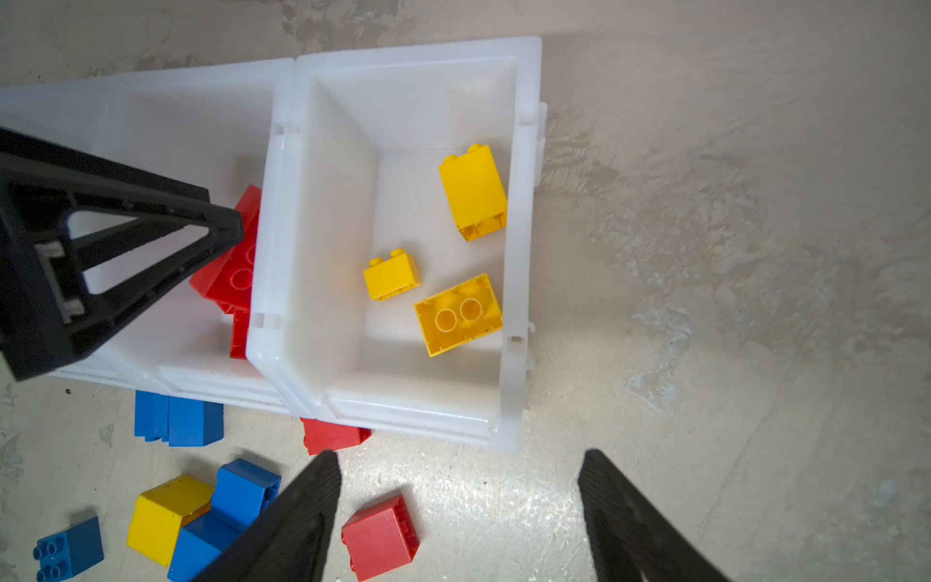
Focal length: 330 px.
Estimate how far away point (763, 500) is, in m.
0.176
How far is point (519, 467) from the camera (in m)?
0.204
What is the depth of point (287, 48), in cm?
26.4
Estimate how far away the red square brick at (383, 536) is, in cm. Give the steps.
Physical size ≈ 4.4 cm
Edge pixels: (348, 550), (414, 525)
Size in pixels = √((414 - 348)² + (550 - 525)²) = 71 px
Distance = focal length × physical size / size in pixels = 330 × 4.4 / 71 = 20.5 cm
